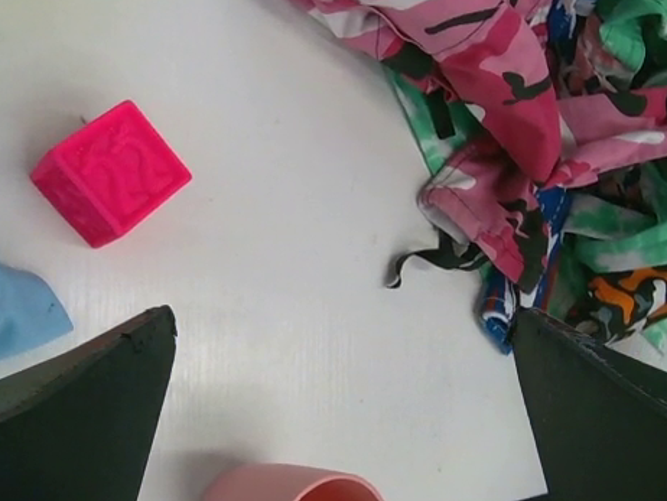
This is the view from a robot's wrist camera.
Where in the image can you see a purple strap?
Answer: I can't find the purple strap in this picture.
Depth reading at the bright pink cube?
Answer: 281 millimetres
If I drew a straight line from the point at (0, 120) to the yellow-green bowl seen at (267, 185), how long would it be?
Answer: I'd need a view that shows the yellow-green bowl, and this one doesn't.
Give me the range from the camera to the point at (142, 100).
Answer: 346 millimetres
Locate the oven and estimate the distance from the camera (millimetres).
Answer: I don't see the oven anywhere in the frame.
How far into the scene is the white bench seen at (273, 259), counting from the camera?
Answer: 391 millimetres
